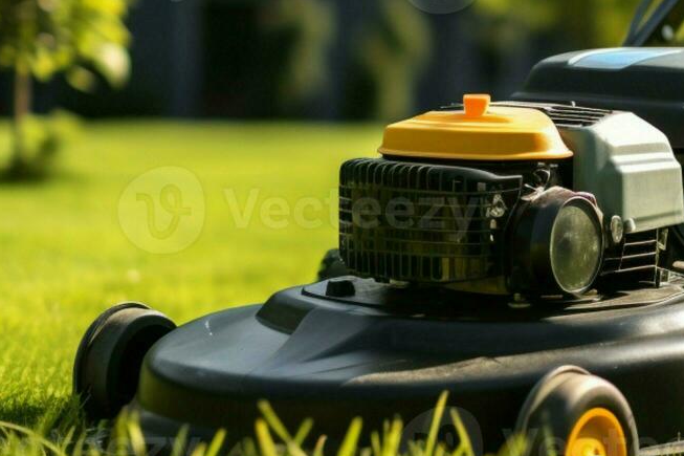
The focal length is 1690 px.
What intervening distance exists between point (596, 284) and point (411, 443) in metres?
0.53

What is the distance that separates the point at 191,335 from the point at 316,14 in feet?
48.0

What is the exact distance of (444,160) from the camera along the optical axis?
8.47ft

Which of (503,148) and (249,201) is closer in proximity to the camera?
(503,148)

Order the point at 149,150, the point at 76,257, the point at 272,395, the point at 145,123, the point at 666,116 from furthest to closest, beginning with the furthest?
the point at 145,123, the point at 149,150, the point at 76,257, the point at 666,116, the point at 272,395

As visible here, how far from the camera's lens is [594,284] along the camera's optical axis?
8.63 feet

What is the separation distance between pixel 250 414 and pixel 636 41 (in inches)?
64.7

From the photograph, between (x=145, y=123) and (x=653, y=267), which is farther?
(x=145, y=123)

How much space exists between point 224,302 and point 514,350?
2.03 m

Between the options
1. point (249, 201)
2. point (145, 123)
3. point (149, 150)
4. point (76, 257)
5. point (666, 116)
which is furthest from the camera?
point (145, 123)

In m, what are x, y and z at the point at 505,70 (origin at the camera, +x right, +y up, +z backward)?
(1.80, 1.74, -18.60)

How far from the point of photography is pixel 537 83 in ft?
10.0

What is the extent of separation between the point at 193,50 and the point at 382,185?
15.6 metres

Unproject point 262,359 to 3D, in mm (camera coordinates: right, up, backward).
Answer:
(-116, -193, -2511)

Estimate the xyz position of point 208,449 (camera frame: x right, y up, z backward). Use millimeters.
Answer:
(-190, -319, -2464)

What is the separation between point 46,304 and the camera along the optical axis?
4436mm

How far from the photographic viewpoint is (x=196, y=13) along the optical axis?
709 inches

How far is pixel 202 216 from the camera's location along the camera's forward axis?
23.1ft

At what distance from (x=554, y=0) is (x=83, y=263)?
797cm

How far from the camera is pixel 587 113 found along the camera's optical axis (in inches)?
109

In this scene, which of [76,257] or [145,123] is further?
[145,123]

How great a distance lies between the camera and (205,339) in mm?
2680

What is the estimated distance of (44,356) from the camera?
3613 millimetres
